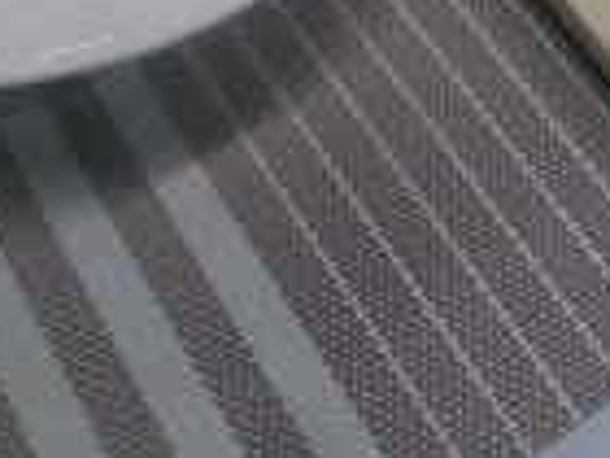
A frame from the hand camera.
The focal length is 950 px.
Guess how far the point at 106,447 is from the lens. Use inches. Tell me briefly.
The camera sees the point at 106,447 at a depth of 7.2 inches.
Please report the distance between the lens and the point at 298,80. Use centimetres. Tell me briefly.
Measured from the camera, the point at 298,80 is 21.6 centimetres away.
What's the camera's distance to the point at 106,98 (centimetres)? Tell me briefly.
Looking through the camera, the point at 106,98 is about 21.0 centimetres away.
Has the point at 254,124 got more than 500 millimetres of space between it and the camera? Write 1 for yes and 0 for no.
0
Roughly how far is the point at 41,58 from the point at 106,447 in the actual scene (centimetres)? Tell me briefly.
The real-world distance between the point at 41,58 and the point at 106,447 is approximately 7.4 centimetres.
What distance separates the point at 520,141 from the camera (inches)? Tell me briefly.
The point at 520,141 is at a depth of 8.5 inches.
